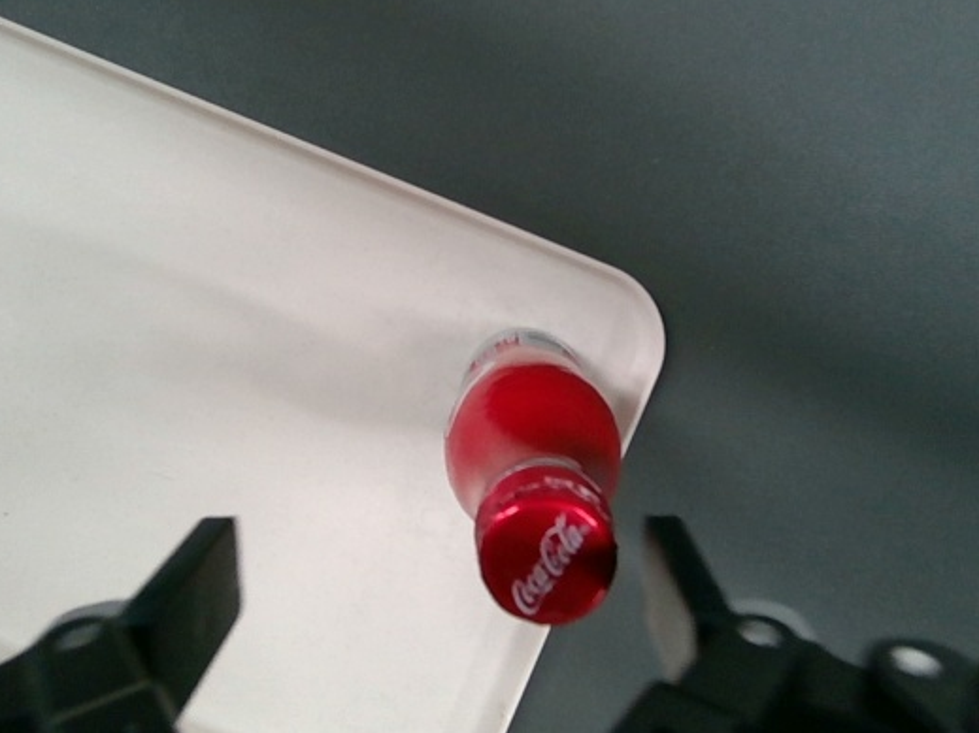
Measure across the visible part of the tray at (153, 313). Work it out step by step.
Actual size ≈ 22.9 cm
Opposite edges: (92, 601), (283, 134)
Size in the image = √((283 - 92)² + (601 - 134)²) = 505 px
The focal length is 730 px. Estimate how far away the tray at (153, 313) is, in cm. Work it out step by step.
Distance from the camera = focal length · actual size / size in the image = 730 · 22.9 / 505 = 33.1 cm
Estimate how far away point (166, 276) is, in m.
0.32
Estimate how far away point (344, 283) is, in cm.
32.2
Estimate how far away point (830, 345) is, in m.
0.32
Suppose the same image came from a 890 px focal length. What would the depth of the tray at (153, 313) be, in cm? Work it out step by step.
Distance from the camera = focal length · actual size / size in the image = 890 · 22.9 / 505 = 40.4 cm
